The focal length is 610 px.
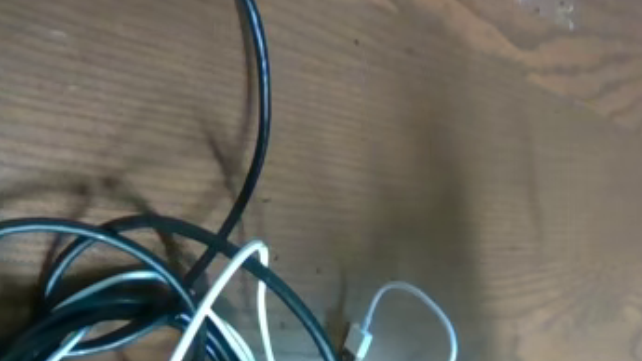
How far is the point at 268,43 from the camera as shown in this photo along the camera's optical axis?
0.252 metres

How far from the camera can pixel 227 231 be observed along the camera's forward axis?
248 mm

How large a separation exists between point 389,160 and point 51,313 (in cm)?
19.2

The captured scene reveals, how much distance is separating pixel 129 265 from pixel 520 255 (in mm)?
326

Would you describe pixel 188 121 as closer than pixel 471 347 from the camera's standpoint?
Yes

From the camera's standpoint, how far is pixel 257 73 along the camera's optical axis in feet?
0.823

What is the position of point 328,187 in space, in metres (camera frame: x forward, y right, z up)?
(0.296, 0.003, -0.004)

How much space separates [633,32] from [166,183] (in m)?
0.428

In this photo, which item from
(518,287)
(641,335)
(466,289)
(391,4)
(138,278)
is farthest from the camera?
(641,335)

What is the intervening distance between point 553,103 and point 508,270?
121 mm

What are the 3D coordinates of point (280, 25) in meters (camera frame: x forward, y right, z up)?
(0.254, -0.018, 0.063)

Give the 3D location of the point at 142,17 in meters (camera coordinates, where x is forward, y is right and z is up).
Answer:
(0.209, -0.062, 0.056)

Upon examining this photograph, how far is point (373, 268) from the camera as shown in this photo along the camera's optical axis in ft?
1.104

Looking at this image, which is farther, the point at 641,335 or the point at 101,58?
the point at 641,335

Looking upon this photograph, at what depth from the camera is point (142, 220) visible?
22.0 centimetres

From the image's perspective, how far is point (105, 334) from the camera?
212 mm

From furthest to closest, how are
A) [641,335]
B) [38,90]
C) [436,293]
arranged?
[641,335], [436,293], [38,90]

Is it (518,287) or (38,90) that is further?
(518,287)

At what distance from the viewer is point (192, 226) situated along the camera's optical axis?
0.760 ft

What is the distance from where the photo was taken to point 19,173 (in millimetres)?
188

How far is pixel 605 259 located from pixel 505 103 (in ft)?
0.894

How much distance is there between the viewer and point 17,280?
0.634 feet

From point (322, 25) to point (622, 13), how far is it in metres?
0.316
